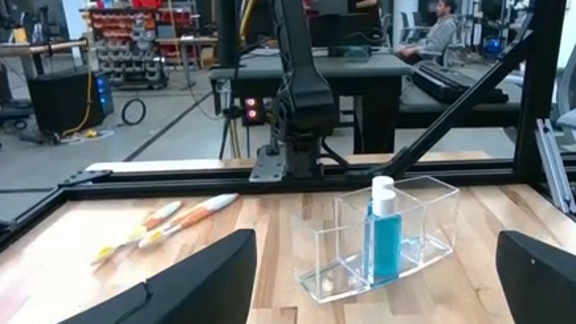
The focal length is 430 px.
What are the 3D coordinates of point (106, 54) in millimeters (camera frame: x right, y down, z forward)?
(-2030, -1210, 5123)

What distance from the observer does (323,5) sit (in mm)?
1127

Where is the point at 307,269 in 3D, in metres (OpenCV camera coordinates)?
(0.022, 0.117, 0.466)

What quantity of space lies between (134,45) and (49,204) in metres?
4.860

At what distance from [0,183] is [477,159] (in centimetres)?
344.1

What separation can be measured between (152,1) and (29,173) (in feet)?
8.132

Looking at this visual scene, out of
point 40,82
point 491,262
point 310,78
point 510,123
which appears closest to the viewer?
point 491,262

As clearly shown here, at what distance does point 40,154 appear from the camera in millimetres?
3820

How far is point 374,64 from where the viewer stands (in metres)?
0.983

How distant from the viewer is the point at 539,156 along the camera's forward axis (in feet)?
2.051

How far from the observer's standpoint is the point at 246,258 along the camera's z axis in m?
0.100

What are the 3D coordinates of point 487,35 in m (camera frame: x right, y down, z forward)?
(1.985, -1.266, 4.071)

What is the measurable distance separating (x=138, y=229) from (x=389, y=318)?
35.5 centimetres

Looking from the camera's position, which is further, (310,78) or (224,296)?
(310,78)

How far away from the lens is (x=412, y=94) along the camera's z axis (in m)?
1.025

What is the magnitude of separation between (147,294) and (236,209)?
55.7 cm

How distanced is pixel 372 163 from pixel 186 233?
336 millimetres

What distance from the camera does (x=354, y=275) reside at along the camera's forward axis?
0.447 meters

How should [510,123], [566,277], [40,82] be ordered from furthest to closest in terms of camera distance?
1. [40,82]
2. [510,123]
3. [566,277]

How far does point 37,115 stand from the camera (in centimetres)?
399.7

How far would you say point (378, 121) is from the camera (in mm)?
974

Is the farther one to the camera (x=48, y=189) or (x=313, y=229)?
(x=48, y=189)

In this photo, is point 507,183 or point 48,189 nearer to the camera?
point 507,183
